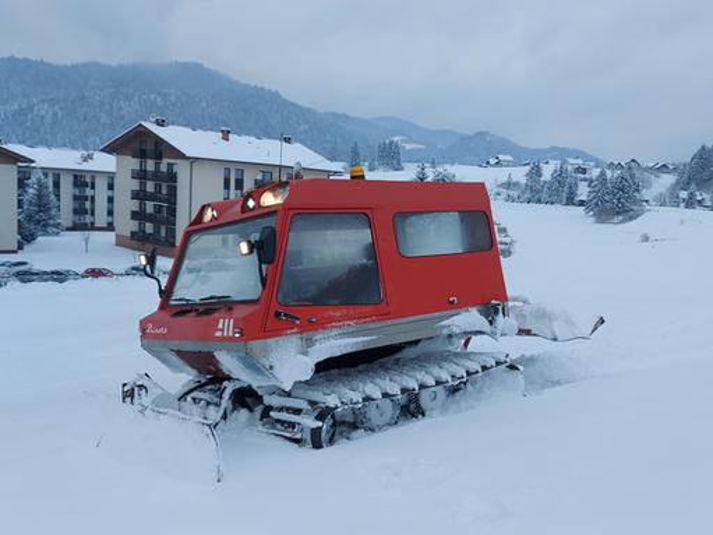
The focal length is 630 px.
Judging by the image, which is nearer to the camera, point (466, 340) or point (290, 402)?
point (290, 402)

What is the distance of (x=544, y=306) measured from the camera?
28.3 ft

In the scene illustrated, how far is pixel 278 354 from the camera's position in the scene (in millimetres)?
6135

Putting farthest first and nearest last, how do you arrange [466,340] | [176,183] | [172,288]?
[176,183]
[466,340]
[172,288]

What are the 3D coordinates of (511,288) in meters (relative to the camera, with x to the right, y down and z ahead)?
(6.44, 0.87, 25.77)

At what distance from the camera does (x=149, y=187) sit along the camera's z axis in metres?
61.3

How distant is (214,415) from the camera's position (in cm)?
654

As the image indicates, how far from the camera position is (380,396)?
646 cm

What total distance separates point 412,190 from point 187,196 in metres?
51.4

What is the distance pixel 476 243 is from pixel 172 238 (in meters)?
54.1

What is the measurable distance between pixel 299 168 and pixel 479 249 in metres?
2.53

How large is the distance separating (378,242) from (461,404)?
2333mm

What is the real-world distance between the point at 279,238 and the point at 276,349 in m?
1.11

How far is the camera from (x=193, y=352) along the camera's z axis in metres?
6.68

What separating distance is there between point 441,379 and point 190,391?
2813 mm

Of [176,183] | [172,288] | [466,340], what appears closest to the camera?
[172,288]

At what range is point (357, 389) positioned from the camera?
6528 millimetres

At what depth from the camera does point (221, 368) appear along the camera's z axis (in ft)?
21.8

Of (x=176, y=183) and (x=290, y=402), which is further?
(x=176, y=183)

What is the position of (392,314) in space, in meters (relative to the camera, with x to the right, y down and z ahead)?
(0.40, 0.52, 6.93)

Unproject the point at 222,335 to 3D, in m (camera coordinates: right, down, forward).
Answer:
(-1.29, 0.66, 6.17)

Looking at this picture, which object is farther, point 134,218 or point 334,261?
point 134,218

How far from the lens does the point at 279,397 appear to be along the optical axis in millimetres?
6520
